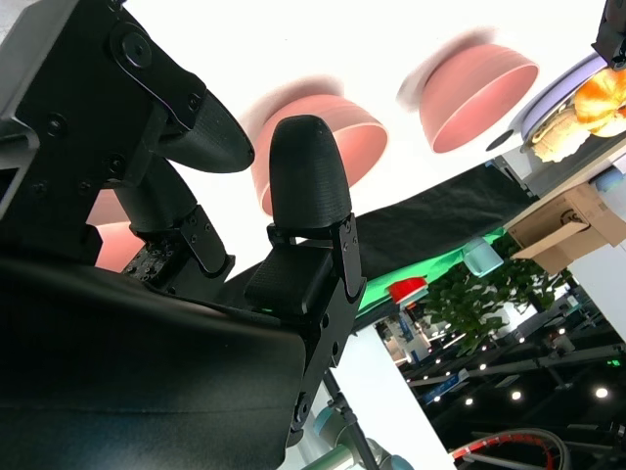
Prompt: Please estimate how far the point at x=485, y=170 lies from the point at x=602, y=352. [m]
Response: 4.12 meters

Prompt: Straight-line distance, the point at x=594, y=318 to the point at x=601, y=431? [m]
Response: 1.29 meters

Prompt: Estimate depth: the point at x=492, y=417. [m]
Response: 4.60 meters

